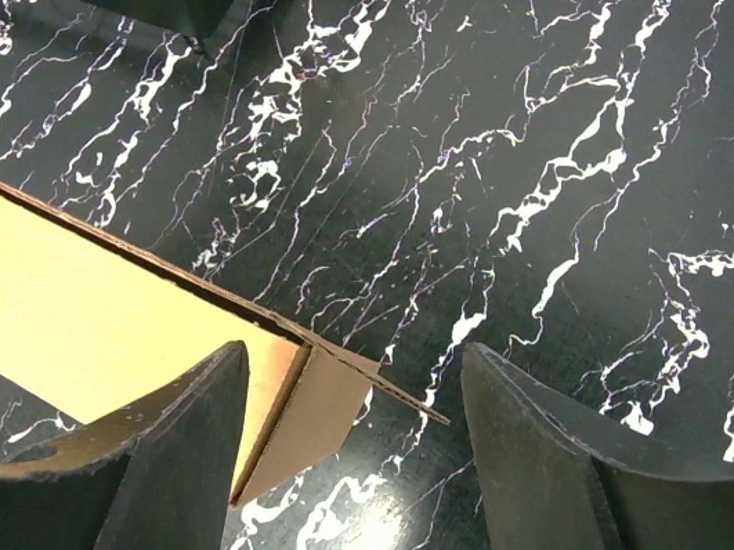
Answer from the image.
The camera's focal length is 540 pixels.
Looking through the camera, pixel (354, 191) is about 40 cm away.
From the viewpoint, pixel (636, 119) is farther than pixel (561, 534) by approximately 32 cm.
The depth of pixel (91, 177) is 43 cm.
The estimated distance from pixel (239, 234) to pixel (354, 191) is 9 cm.
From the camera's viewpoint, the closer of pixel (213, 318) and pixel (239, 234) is pixel (213, 318).
